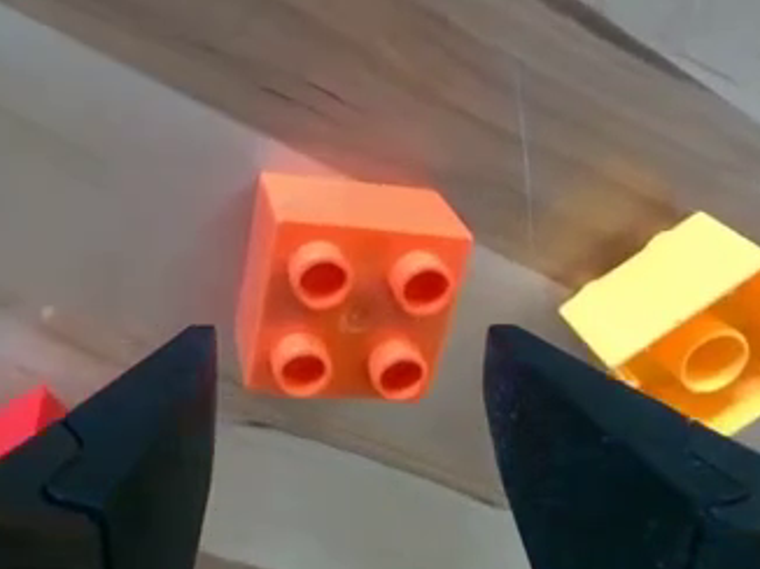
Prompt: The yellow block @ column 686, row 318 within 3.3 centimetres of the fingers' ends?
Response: no

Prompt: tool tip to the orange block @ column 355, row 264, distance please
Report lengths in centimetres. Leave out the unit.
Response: 1.4

